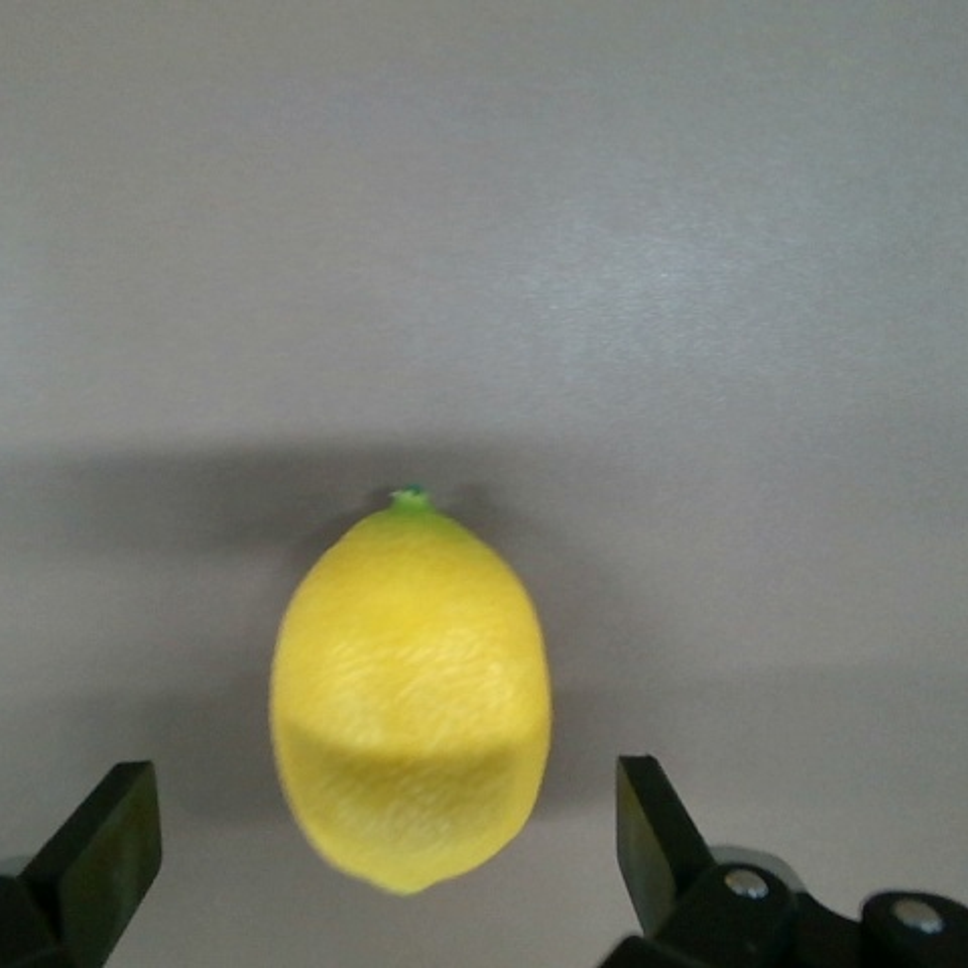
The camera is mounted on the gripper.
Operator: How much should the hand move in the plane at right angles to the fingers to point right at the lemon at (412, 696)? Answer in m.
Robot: Right: 0.005 meters / up: 0.017 meters
